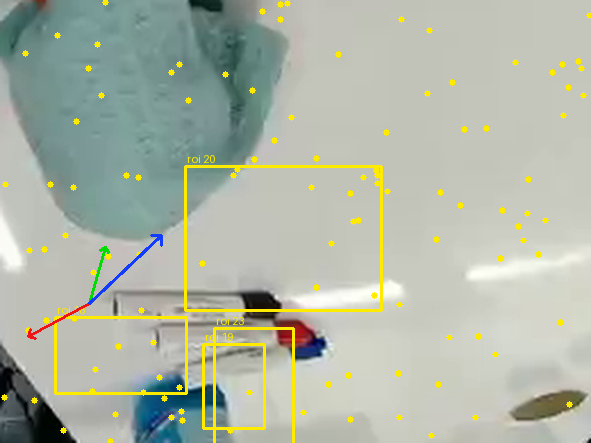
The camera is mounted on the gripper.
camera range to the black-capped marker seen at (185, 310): 40cm
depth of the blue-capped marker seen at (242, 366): 49cm
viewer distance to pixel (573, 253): 47cm
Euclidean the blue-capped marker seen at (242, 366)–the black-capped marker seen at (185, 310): 11cm
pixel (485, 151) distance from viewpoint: 35cm
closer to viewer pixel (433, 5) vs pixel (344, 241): Pixel (433, 5)
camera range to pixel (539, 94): 32cm
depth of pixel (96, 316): 40cm
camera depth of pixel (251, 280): 41cm
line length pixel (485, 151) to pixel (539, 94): 4cm
